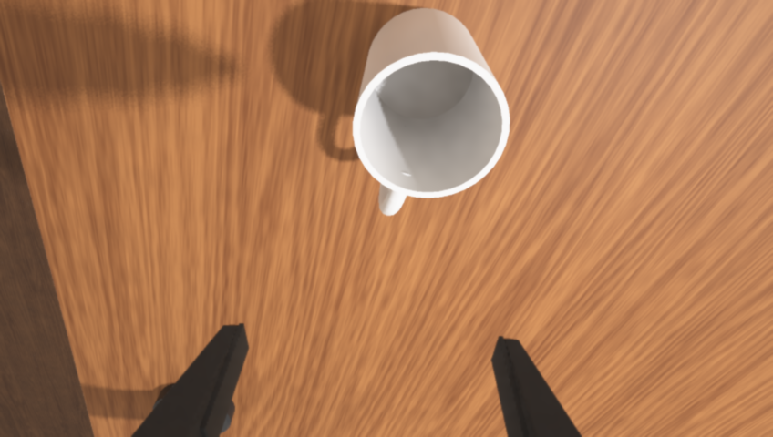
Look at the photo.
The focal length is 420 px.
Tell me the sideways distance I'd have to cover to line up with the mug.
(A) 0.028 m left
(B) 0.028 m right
(B)

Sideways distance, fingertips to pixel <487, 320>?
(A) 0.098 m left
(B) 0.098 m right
(B)

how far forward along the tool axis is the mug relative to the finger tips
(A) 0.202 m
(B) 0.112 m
(A)

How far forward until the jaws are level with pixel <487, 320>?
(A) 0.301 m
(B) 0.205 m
(B)

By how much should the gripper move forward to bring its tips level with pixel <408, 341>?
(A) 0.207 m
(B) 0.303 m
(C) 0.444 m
(A)

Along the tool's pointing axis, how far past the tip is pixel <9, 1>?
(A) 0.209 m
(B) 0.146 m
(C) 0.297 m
(A)

